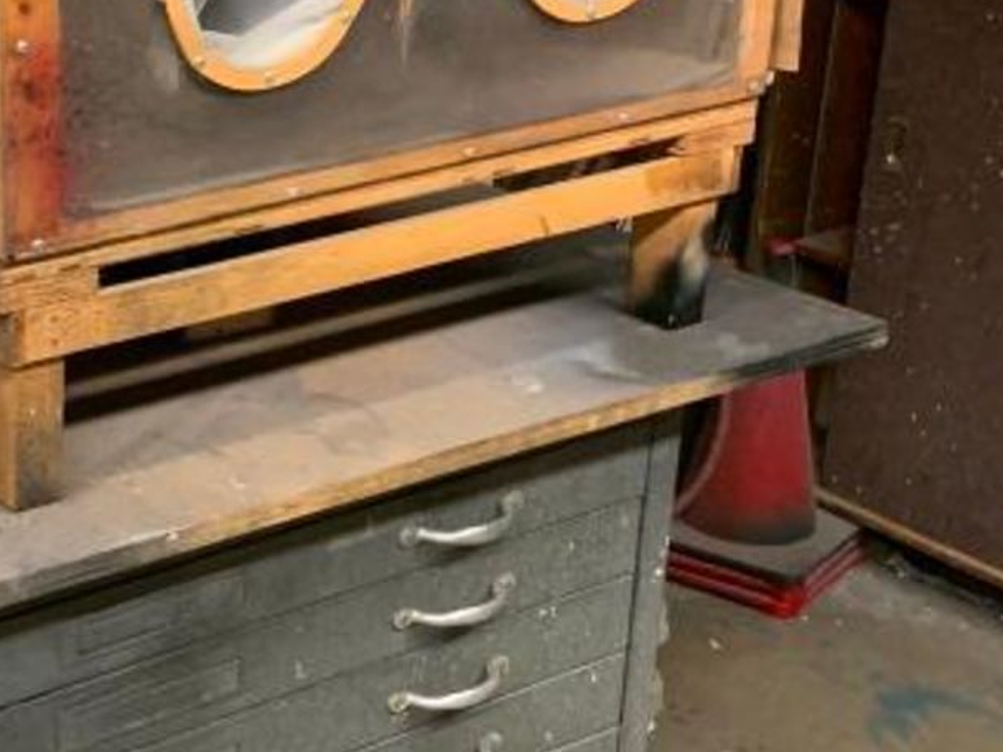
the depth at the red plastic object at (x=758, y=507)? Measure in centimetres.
322 cm

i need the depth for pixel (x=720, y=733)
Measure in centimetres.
292 cm

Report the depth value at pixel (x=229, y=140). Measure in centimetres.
172 cm

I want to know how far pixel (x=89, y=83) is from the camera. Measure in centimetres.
166 cm

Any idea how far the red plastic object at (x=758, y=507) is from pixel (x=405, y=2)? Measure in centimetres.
157 cm

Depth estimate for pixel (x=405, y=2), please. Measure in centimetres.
176 cm

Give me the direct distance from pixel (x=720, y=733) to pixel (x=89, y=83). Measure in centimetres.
144 cm

